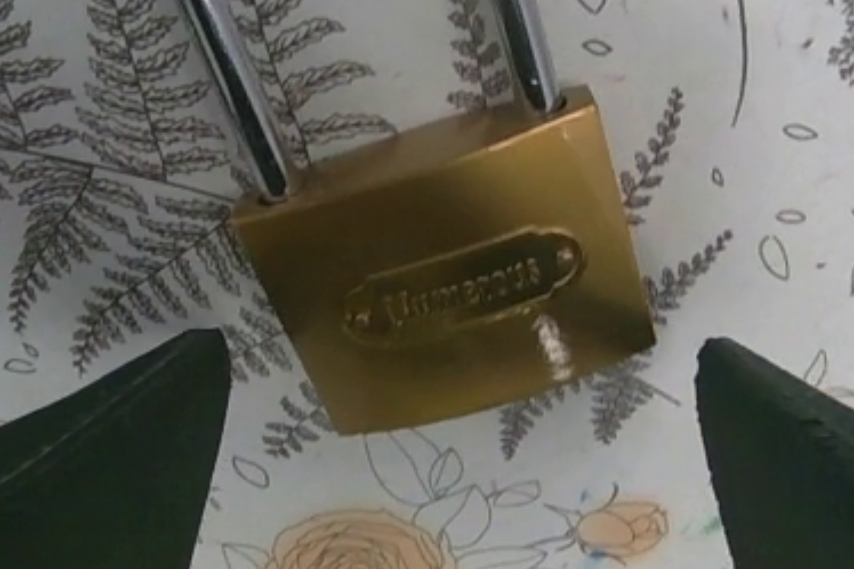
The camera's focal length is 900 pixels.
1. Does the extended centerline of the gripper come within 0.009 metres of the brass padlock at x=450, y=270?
no
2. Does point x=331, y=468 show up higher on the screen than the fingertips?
no
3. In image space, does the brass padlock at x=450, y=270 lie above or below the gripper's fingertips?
above
